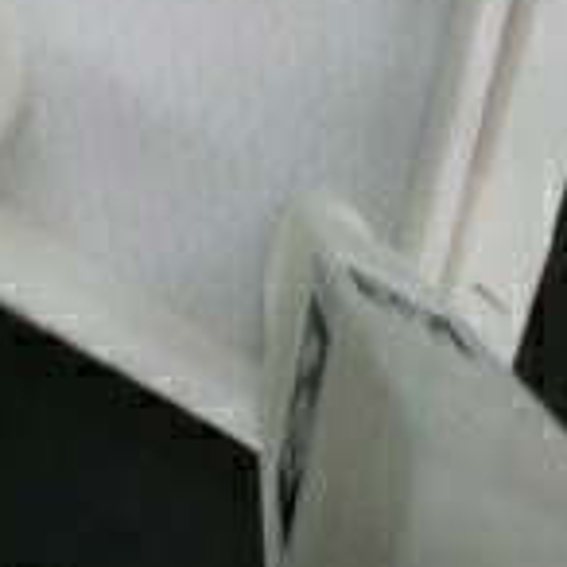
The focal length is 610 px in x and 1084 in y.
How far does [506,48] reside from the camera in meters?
0.154

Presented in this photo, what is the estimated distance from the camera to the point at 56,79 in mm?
173

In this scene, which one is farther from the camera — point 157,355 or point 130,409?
point 130,409

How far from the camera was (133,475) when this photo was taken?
0.189 m

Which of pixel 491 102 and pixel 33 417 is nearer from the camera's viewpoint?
pixel 491 102

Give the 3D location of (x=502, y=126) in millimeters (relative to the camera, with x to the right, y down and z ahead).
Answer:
(56, -23, 154)

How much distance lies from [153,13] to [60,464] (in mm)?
79

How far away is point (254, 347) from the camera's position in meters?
0.184

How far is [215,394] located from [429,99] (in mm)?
78

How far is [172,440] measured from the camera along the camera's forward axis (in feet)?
0.619

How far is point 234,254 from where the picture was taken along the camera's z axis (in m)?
0.181

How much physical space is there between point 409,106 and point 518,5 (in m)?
0.035

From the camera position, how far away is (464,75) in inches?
6.15

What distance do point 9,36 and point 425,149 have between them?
0.369 ft

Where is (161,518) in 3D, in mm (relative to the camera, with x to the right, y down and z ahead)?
(-37, 41, 191)

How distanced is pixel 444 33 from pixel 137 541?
0.413 ft

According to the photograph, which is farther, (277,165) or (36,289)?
(277,165)

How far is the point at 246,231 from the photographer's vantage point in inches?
7.09

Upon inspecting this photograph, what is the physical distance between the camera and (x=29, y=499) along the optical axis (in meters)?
0.188

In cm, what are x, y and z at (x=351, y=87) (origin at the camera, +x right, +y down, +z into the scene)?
(2.0, -3.2, 17.7)

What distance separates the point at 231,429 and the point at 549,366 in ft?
0.345
